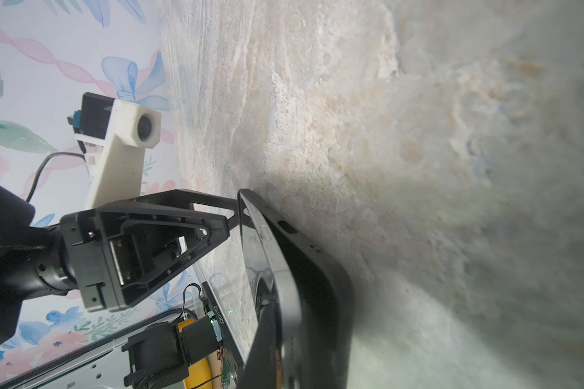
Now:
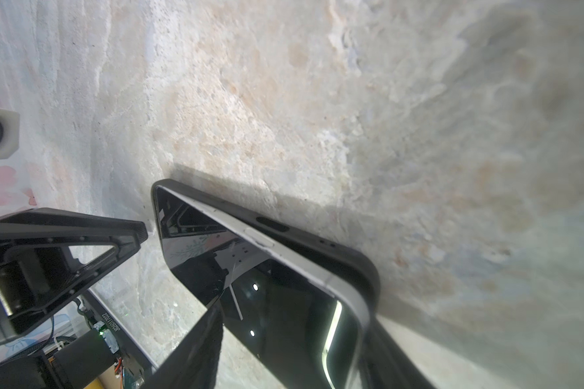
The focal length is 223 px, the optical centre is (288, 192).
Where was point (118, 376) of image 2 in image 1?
[219, 361]
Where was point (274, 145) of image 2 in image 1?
[376, 227]
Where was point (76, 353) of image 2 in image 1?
[194, 332]
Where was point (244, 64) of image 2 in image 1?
[352, 149]
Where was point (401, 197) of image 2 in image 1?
[548, 341]
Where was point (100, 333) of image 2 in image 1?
[211, 321]
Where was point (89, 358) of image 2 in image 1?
[202, 341]
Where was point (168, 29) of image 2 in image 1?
[287, 109]
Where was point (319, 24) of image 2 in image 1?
[438, 127]
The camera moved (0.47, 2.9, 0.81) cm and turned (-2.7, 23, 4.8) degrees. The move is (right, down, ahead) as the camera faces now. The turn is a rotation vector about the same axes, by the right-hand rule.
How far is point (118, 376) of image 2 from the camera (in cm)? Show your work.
In image 1: (219, 361)
Lens distortion: small, but non-square pixels can throw off triangulation
Estimated depth: about 36.9 cm
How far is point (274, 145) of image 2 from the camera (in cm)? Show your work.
In image 1: (376, 227)
Lens distortion: small
With the camera's turn undone = (376, 227) rotated by (2.7, -23, -4.8) degrees = (284, 211)
Disparity in y = 211 - 145 = 66 px
Pixels from centre = 211 - 192 = 19 px
Depth = (focal length * move down - pixels from centre * move ahead) / disparity = (223 * 2.9 - 19 * 0.81) / 66 = (646.7 - 15.39) / 66 = 631.31 / 66 = 9.6 cm
